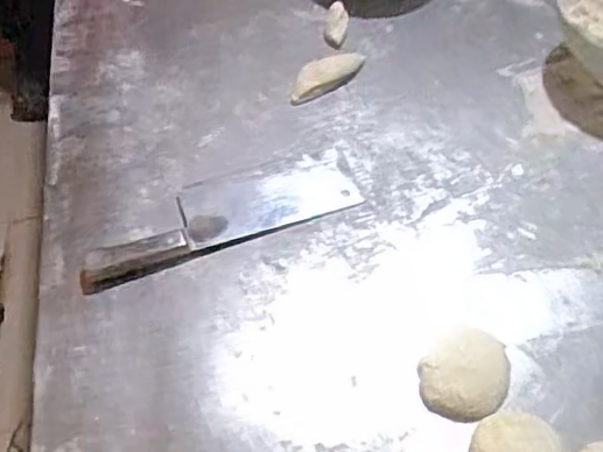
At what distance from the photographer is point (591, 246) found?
25.72 inches

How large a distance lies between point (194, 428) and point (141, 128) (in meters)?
0.35

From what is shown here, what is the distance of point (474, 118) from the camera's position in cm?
76.1

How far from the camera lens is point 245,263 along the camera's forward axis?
669 millimetres

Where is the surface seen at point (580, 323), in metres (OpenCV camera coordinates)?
(0.239, 0.083, 0.611)

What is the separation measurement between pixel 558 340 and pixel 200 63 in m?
0.51

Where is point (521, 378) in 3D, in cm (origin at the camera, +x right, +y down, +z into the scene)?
(18.1, 12.5, 58.5)

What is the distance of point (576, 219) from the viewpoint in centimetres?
67.3

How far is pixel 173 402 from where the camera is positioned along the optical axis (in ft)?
1.96

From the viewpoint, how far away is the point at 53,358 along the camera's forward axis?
62.7 centimetres

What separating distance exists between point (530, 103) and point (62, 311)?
1.707ft

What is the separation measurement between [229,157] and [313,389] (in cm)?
27.5

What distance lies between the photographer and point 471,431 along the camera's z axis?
563 millimetres

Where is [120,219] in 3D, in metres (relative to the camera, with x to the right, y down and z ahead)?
(-0.182, -0.006, 0.716)

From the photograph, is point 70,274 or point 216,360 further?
point 70,274

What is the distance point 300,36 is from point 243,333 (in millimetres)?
388

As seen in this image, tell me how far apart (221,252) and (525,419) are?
30.5 cm

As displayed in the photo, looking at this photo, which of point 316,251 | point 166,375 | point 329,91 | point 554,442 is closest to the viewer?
point 554,442

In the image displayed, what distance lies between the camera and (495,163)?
0.72m

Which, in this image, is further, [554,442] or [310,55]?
[310,55]

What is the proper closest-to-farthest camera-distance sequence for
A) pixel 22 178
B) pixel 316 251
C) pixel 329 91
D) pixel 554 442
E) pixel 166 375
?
pixel 554 442 < pixel 166 375 < pixel 316 251 < pixel 329 91 < pixel 22 178

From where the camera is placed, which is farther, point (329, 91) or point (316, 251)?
point (329, 91)

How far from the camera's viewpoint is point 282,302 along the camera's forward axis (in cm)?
64.6
